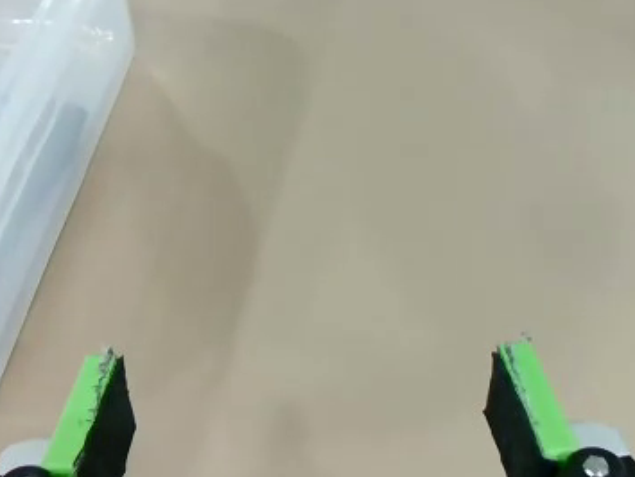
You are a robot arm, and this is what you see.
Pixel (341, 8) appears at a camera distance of 393 millimeters.
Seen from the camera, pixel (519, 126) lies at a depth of 353 millimeters.
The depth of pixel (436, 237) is 328 millimeters.
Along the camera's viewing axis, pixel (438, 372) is 301 millimeters out.
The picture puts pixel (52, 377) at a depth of 307 millimeters.
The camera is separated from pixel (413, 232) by 330 millimeters.
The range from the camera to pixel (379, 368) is 303 millimeters.
